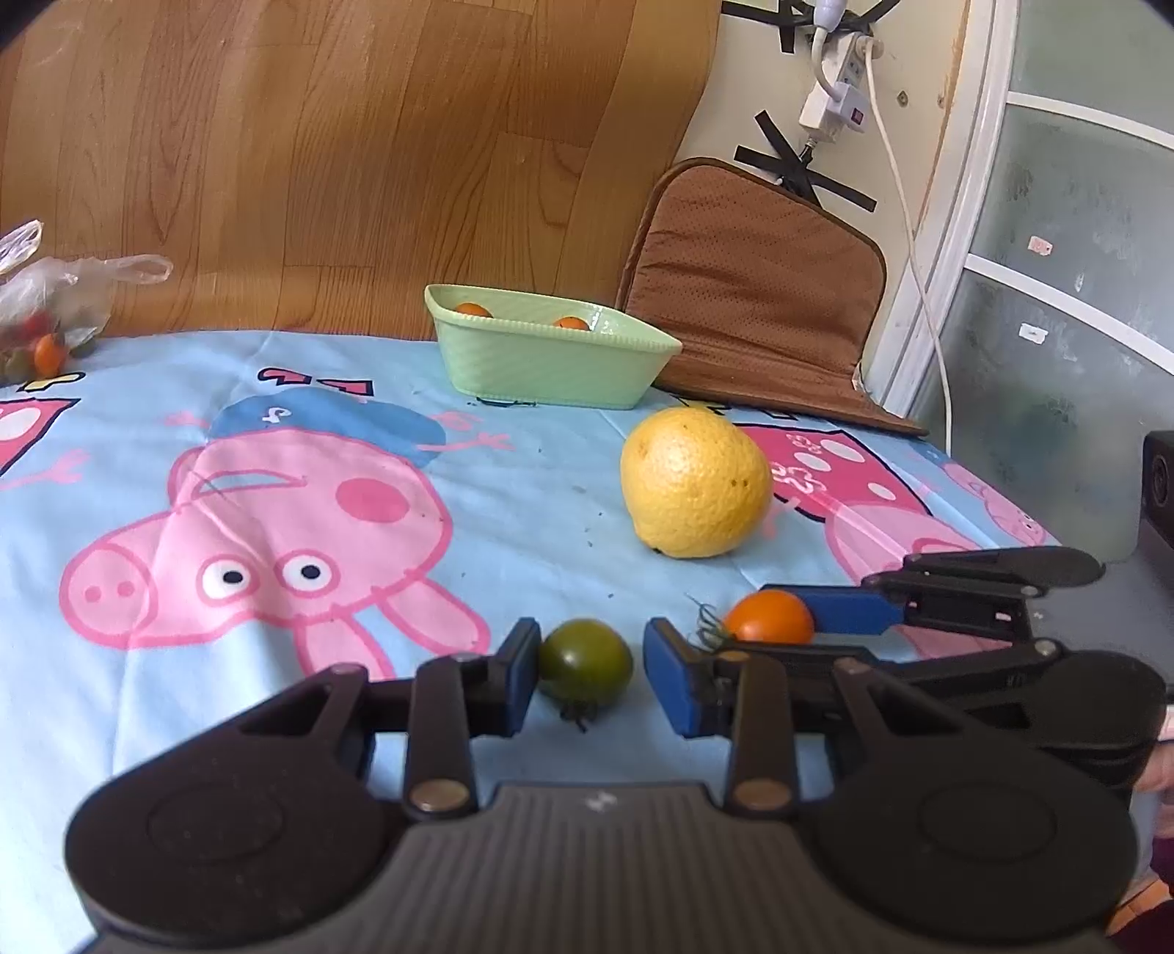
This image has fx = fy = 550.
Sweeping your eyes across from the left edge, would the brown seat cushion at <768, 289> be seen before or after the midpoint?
After.
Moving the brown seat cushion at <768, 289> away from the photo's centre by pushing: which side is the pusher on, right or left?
Left.
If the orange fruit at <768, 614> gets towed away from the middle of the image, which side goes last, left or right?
Left.
